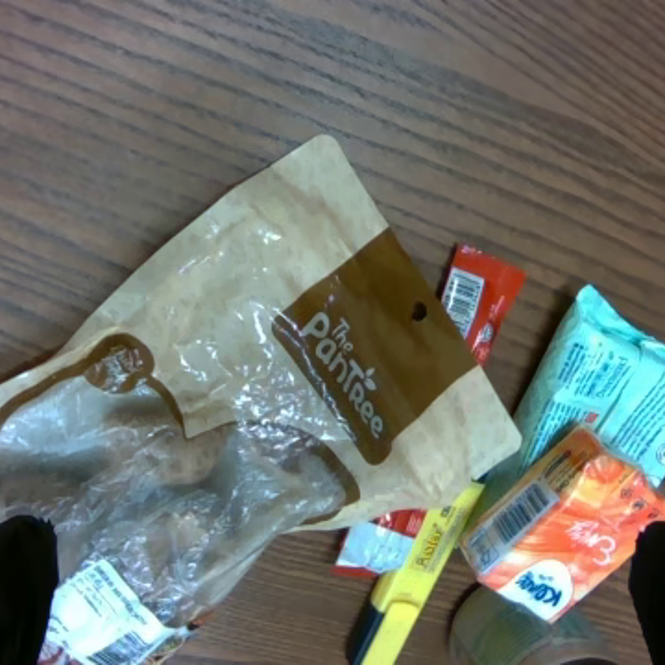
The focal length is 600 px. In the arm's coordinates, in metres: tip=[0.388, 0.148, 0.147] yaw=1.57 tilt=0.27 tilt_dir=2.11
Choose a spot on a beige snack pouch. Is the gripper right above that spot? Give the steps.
Beige snack pouch: at (261, 403)
Spot straight below the gripper: (267, 328)
Gap right in the image ≈ -0.003 m
Gap up in the image ≈ -0.029 m
Image right, in the arm's axes = (cos(yaw), sin(yaw)) = (cos(1.57), sin(1.57)) = (0.001, 1.000)
Image up, in the arm's axes = (-sin(yaw), cos(yaw)) = (-1.000, 0.001)
Move = gap right · image right + gap up · image up = -0.003 · (0.001, 1.000) + (-0.029) · (-1.000, 0.001) = (0.029, -0.003) m
Target = tip + move = (0.388, 0.148) + (0.029, -0.003) = (0.417, 0.145) m
Distance to move = √(0.029² + (-0.003)²) = 0.029 m
Lined up (within 0.02 m)? 0.029 ≥ 0.02, so no
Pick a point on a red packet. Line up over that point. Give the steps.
Red packet: at (483, 285)
Spot straight below the gripper: (267, 328)
Gap right in the image ≈ 0.090 m
Gap up in the image ≈ 0.008 m
Image right, in the arm's axes = (cos(yaw), sin(yaw)) = (cos(1.57), sin(1.57)) = (0.001, 1.000)
Image up, in the arm's axes = (-sin(yaw), cos(yaw)) = (-1.000, 0.001)
Move = gap right · image right + gap up · image up = 0.090 · (0.001, 1.000) + 0.008 · (-1.000, 0.001) = (-0.008, 0.090) m
Target = tip + move = (0.388, 0.148) + (-0.008, 0.090) = (0.380, 0.238) m
Distance to move = √((-0.008)² + 0.090²) = 0.090 m
Lined up before the move (within 0.02 m)? 0.090 ≥ 0.02, so no
